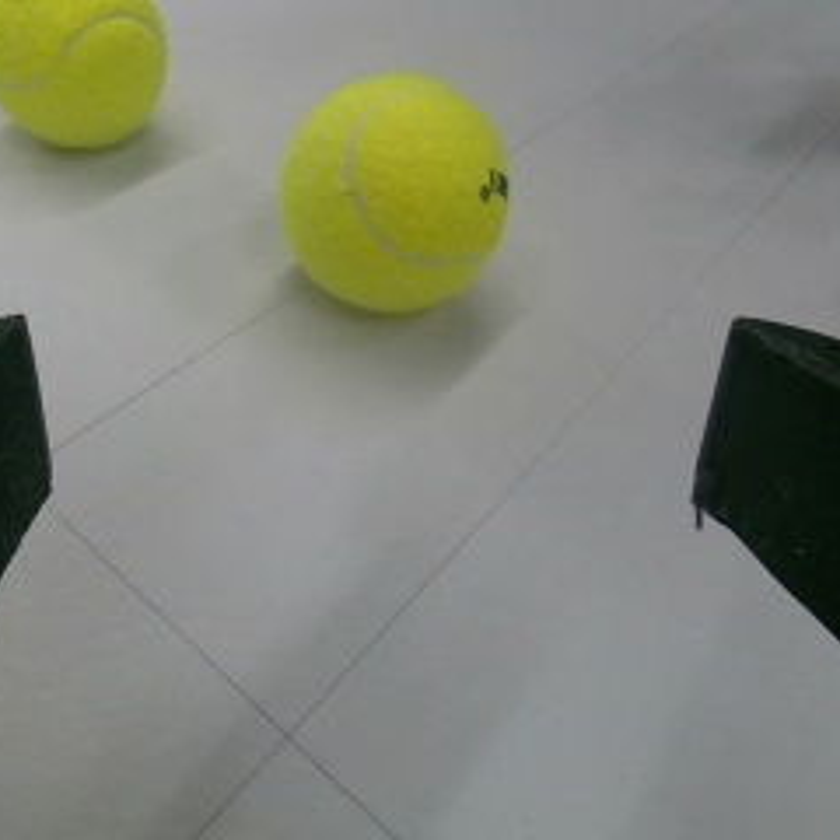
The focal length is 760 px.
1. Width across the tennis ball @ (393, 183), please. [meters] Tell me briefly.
roughly 0.062 meters
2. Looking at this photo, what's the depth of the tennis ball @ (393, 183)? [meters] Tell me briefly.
0.191 meters from the camera.
